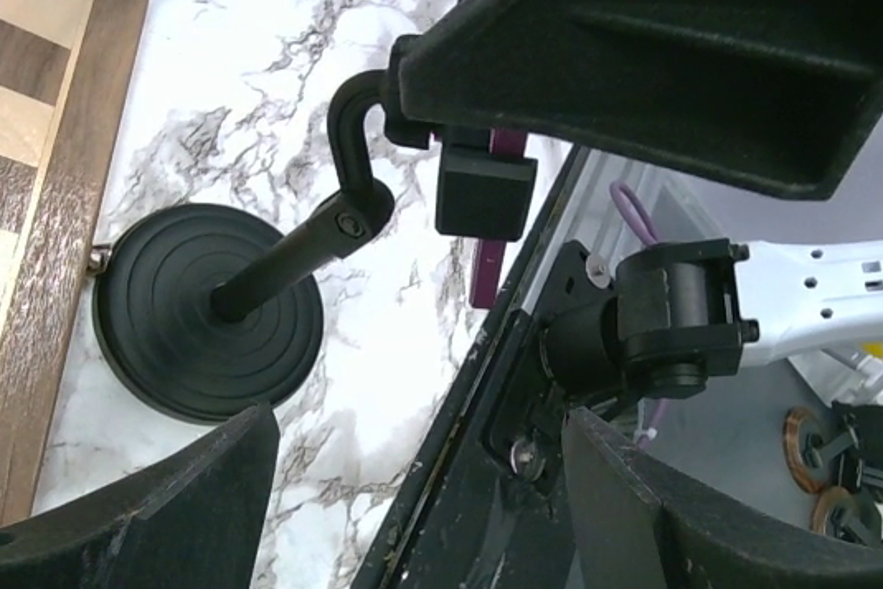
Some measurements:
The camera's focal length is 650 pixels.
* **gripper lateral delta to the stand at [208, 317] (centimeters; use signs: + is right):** -10.9
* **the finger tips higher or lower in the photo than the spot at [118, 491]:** higher
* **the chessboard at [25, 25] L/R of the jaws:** left
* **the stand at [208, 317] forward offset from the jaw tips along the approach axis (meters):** 0.129
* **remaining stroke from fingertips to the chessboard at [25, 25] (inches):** 8.0
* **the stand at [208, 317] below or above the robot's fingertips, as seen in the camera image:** above
